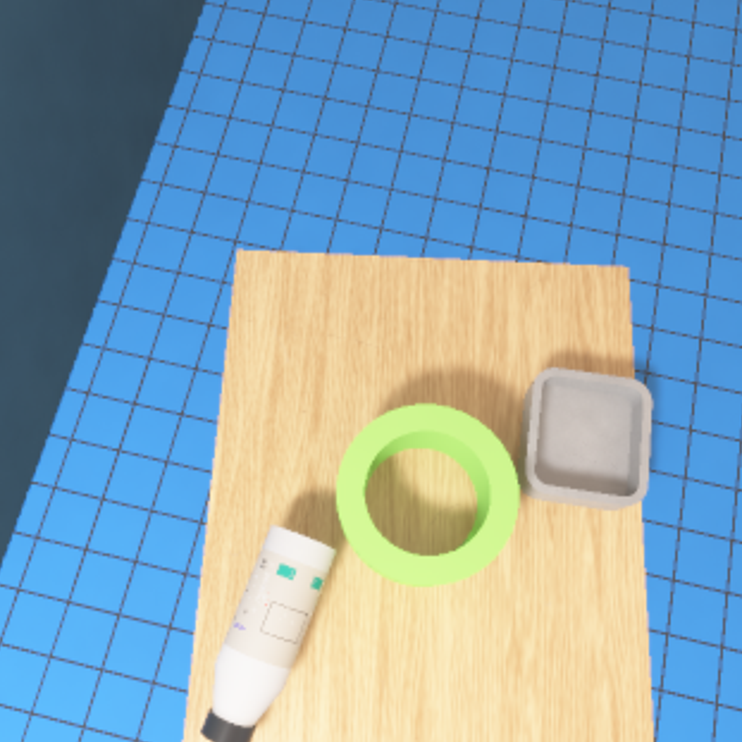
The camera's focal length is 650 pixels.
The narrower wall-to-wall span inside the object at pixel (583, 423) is 2.6 inches.
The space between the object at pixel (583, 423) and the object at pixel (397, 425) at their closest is 0.5 inches.
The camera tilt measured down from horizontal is 70 degrees.
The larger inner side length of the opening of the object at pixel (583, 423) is 2.9 inches.
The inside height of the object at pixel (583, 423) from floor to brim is 0.8 inches.
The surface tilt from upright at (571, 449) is 90 degrees.
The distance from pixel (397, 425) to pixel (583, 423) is 5.4 inches.
